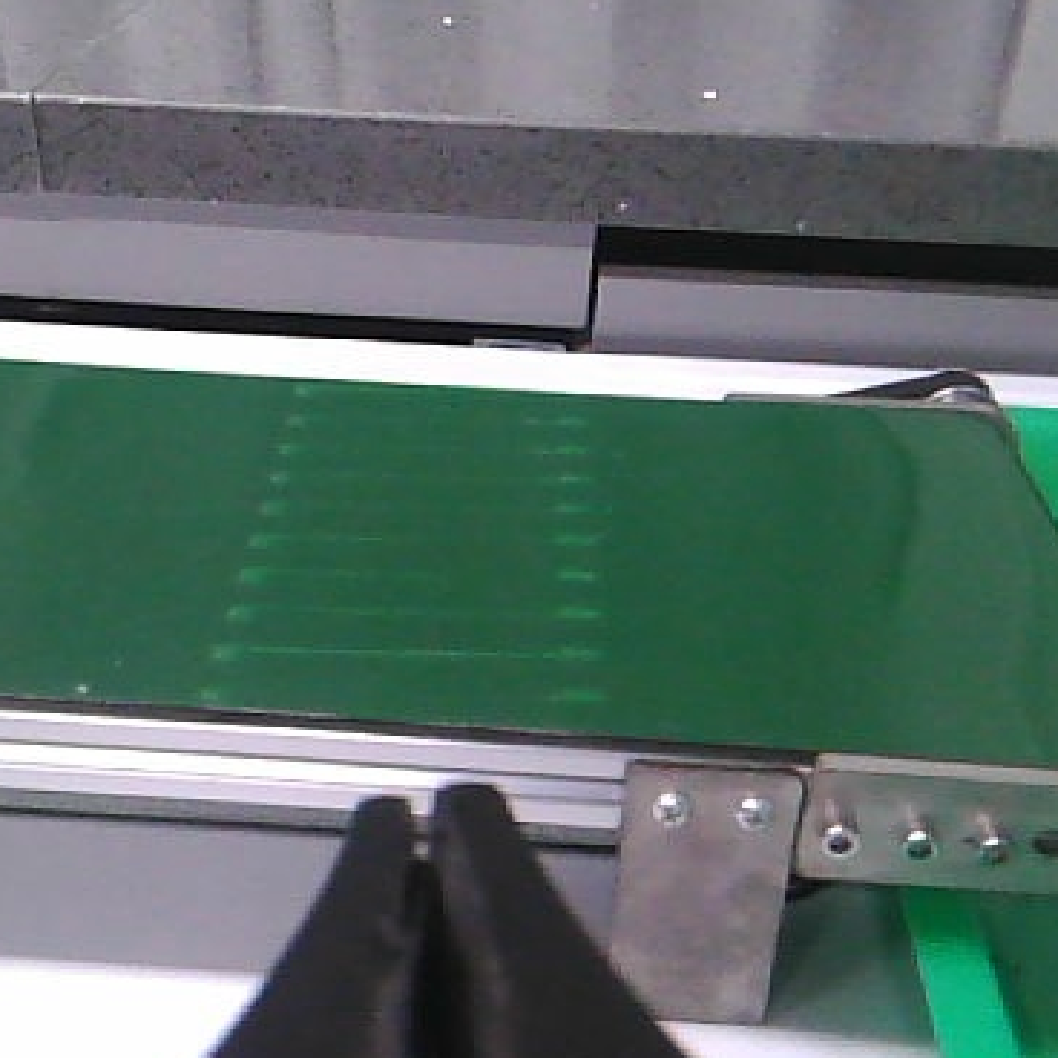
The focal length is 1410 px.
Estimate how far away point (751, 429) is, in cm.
37.9
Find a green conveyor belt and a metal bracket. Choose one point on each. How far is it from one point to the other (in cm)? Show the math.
Green conveyor belt: pixel (372, 550), depth ≈ 32.6 cm
Metal bracket: pixel (714, 878), depth ≈ 28.0 cm
Offset in the image plane ≈ 9.4 cm
Depth offset = 32.6 - 28.0 = 4.6 cm
Distance = √(offset in the image plane² + depth offset²) = √(9.4² + 4.6²) = 10.5 cm
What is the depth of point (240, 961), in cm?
31.4
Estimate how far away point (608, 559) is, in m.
0.325
